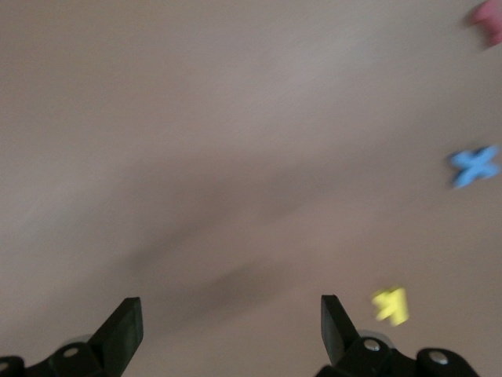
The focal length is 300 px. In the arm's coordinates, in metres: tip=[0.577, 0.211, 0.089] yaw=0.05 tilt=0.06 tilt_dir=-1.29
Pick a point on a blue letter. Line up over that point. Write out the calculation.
Blue letter: pixel (474, 165)
Where the gripper would land: (237, 241)
Error right in the picture ≈ 0.199 m
Error up in the picture ≈ 0.062 m
Picture right, in the arm's axes = (cos(yaw), sin(yaw)) = (cos(0.05), sin(0.05)) = (0.999, 0.050)
Picture up, in the arm's axes = (-sin(yaw), cos(yaw)) = (-0.050, 0.999)
Move = error right × picture right + error up × picture up = 0.199 × (0.999, 0.050) + 0.062 × (-0.050, 0.999) = (0.196, 0.072) m
Goal = tip + move = (0.577, 0.211) + (0.196, 0.072) = (0.773, 0.283) m
Length of the move = √(0.196² + 0.072²) = 0.209 m
Lined up before the move (within 0.02 m)? 0.209 ≥ 0.02, so no
